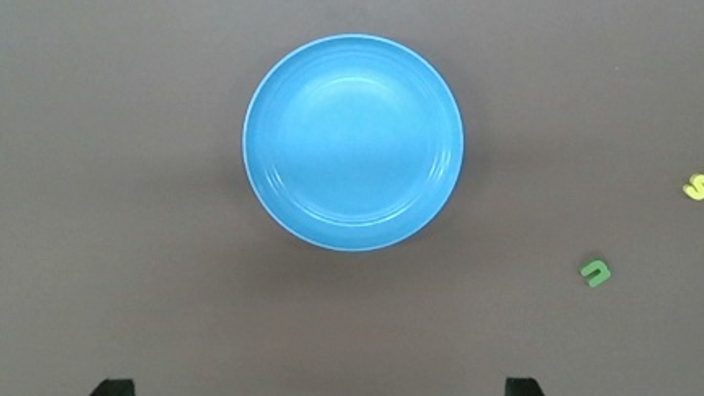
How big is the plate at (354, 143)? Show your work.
Actual size ≈ 19.8 cm
Edges: (243, 143), (464, 143)
Size in the image = 464 − 243 = 221 px
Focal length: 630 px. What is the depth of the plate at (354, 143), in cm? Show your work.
Depth = focal length × actual size ÷ size in the image = 630 × 19.8 ÷ 221 = 56.4 cm
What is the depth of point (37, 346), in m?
0.616
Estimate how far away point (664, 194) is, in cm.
59.8
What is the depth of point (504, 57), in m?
0.571
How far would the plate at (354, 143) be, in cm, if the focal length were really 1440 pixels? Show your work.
Depth = focal length × actual size ÷ size in the image = 1440 × 19.8 ÷ 221 = 129.0 cm
